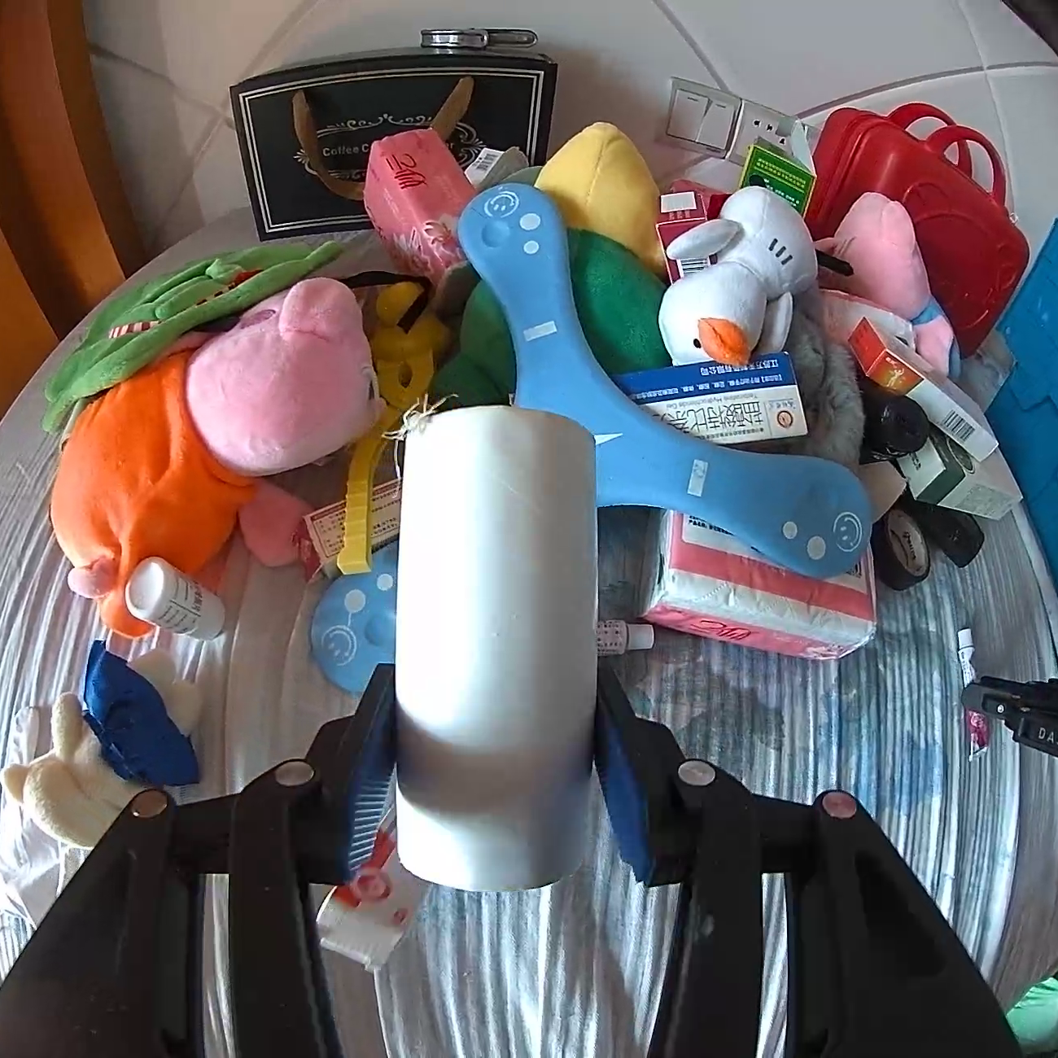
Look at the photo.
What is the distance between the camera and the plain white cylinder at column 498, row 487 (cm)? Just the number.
9.0
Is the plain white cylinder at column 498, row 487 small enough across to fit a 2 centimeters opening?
nope
